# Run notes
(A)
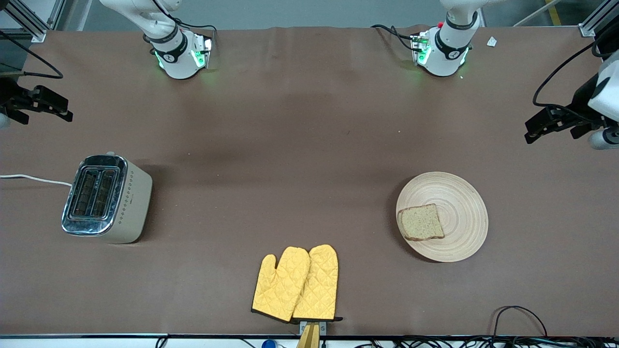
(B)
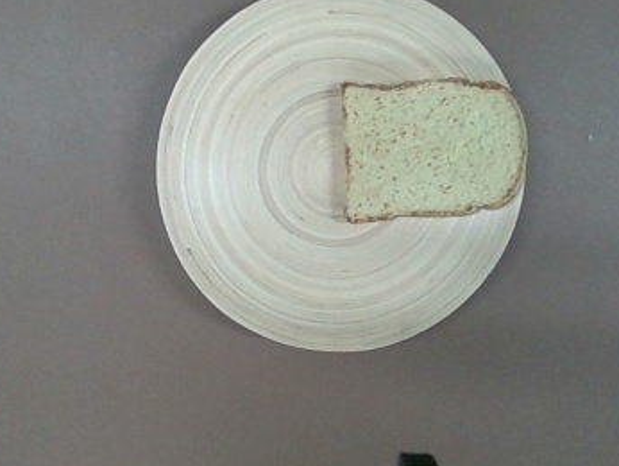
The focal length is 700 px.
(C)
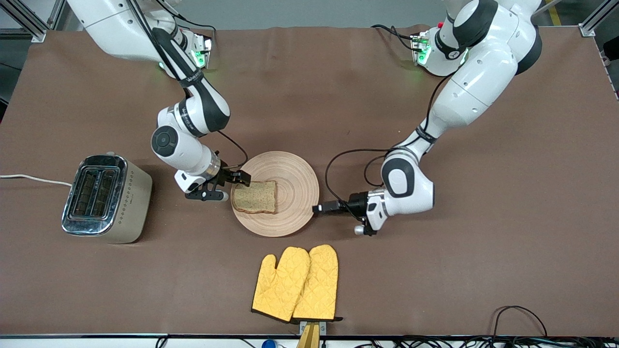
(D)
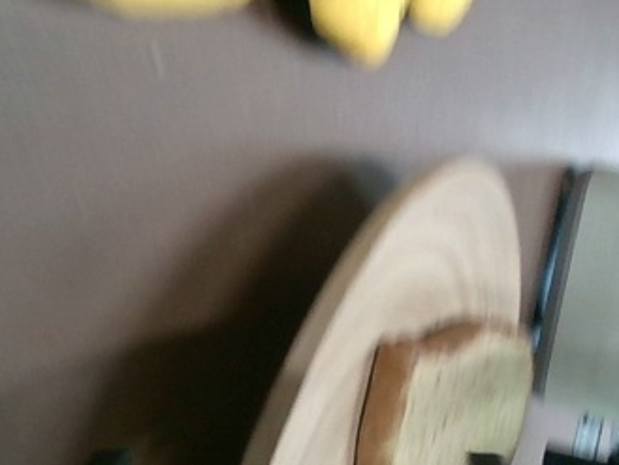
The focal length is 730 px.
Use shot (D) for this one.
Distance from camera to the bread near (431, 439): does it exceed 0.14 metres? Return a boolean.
true

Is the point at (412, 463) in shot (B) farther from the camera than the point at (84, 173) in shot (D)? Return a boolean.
false

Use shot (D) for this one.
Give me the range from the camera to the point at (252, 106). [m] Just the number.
0.225

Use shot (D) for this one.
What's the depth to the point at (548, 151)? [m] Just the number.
0.616

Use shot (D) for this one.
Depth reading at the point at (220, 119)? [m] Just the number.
0.212

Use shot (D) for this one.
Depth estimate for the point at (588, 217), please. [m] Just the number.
0.689

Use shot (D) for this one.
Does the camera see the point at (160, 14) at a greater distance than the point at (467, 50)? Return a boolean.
false

